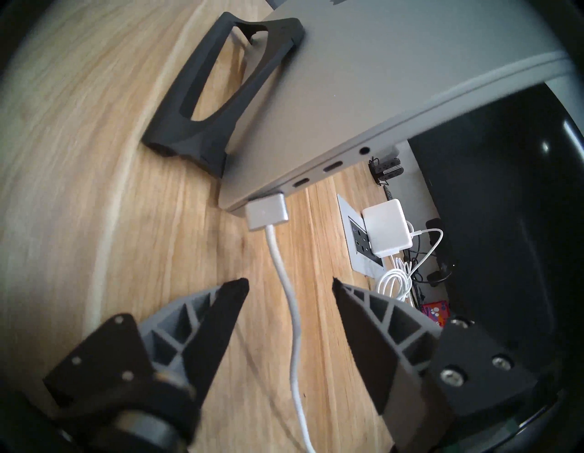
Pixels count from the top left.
(1) What's the as-the-crow-flies distance from point (194, 164) to point (347, 261)?
[A] 12.7 inches [B] 8.9 inches [C] 18.0 inches [D] 6.3 inches
Solution: [B]
(2) From this vantage point, how far off is point (432, 111)?
[A] 0.4 inches [B] 0.8 inches [C] 1.4 inches [D] 2.4 inches
Solution: [D]
(3) Does the camera see point (194, 164) from a shorter distance than point (137, 314)?
[A] No [B] Yes
Solution: [A]
(4) Point (358, 101) — depth?
[A] 3.1 inches [B] 1.4 inches [C] 6.7 inches [D] 14.7 inches
Solution: [A]
(5) depth of point (347, 261) relative to point (365, 372), how much more
[A] 4.7 inches [B] 2.7 inches [C] 1.5 inches [D] 8.3 inches
Solution: [D]
(6) Distance of point (137, 314) relative to point (365, 372)?
[A] 3.5 inches [B] 14.8 inches [C] 7.2 inches
Solution: [A]
(7) Estimate the camera's range to point (152, 297).
[A] 2.0 inches [B] 0.7 inches [C] 3.3 inches [D] 1.2 inches
Solution: [C]
